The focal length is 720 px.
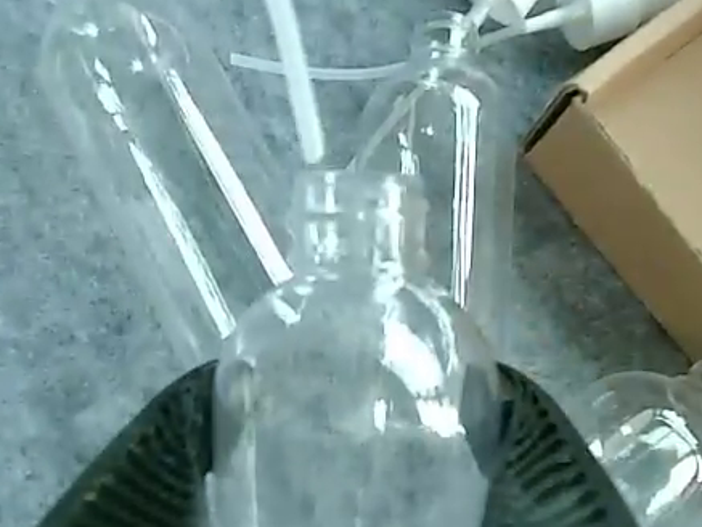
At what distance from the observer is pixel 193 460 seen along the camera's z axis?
103mm

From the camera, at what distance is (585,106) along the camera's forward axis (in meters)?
0.176

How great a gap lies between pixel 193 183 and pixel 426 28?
0.280 ft

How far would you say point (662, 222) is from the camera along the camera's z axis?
0.174 m

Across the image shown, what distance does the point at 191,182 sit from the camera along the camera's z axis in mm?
199

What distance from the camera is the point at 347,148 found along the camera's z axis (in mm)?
208

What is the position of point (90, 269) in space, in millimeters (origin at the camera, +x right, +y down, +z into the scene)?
(-67, 1, 190)

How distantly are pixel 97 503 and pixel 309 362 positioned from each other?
0.033m

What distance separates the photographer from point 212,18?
0.213 meters

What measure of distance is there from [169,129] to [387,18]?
0.074m

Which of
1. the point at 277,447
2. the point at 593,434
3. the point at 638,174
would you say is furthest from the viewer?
the point at 593,434

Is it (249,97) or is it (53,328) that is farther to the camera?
(249,97)

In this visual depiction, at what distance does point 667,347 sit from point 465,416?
120 millimetres

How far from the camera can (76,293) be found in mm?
188

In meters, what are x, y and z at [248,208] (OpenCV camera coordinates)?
(-0.028, -0.015, 0.200)

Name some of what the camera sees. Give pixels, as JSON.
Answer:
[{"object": "clear bottle", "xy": [346, 469]}]

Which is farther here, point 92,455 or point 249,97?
point 249,97

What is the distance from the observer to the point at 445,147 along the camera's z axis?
0.632ft
